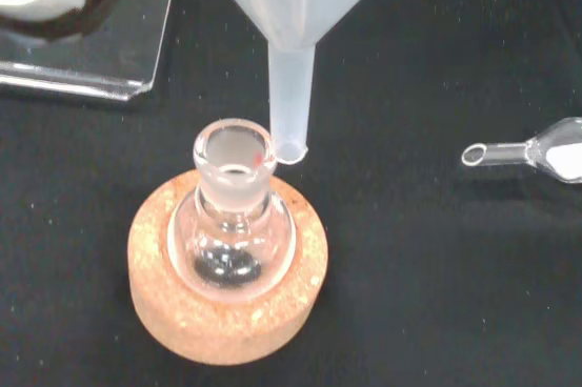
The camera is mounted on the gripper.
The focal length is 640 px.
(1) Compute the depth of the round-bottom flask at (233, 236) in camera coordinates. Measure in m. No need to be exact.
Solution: The round-bottom flask at (233, 236) sits about 0.23 meters away.
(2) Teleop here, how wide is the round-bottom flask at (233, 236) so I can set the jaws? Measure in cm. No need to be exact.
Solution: Looks like 4 centimeters.
